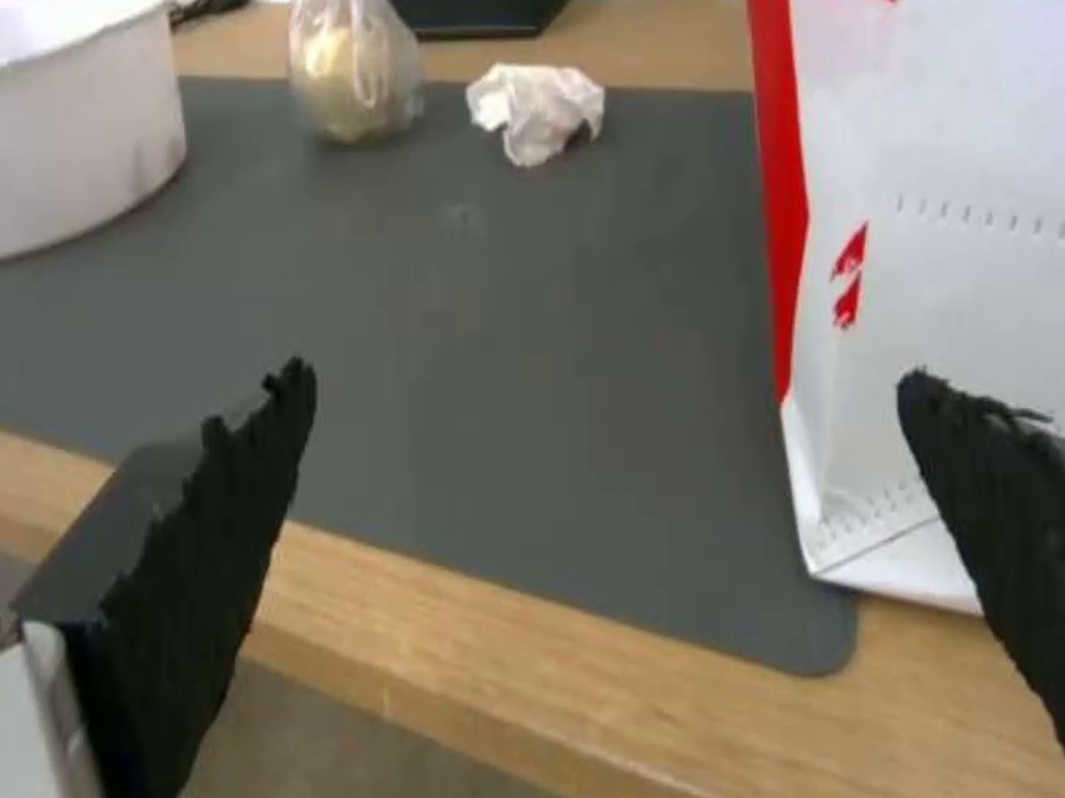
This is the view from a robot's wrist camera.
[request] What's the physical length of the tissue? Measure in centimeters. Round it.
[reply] Approximately 9 centimeters.
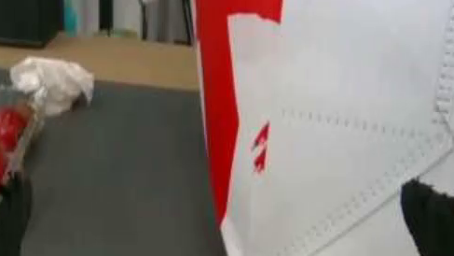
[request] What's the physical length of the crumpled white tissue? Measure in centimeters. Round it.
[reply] Approximately 9 centimeters.
